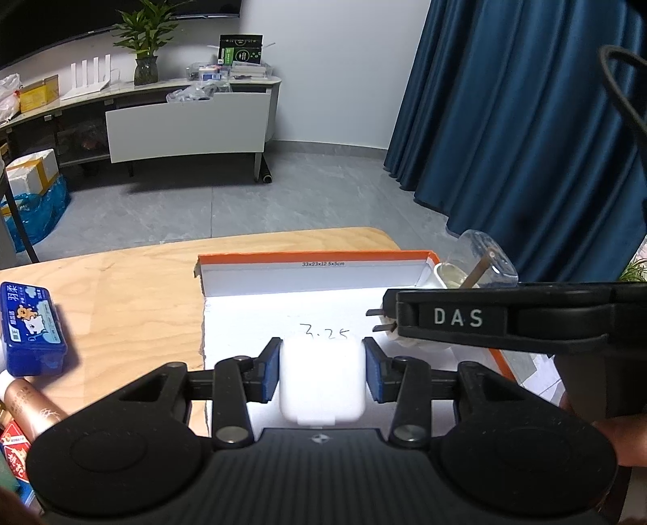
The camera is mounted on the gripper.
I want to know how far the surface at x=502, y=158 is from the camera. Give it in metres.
0.952 m from the camera.
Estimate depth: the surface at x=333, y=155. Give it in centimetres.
Estimated at 166.2 cm.
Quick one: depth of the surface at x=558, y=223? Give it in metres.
About 0.776 m.
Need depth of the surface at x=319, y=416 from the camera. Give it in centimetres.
Roughly 11.4 cm.
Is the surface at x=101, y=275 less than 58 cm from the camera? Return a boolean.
true
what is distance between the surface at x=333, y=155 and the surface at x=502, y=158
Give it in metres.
Just about 0.981 m.
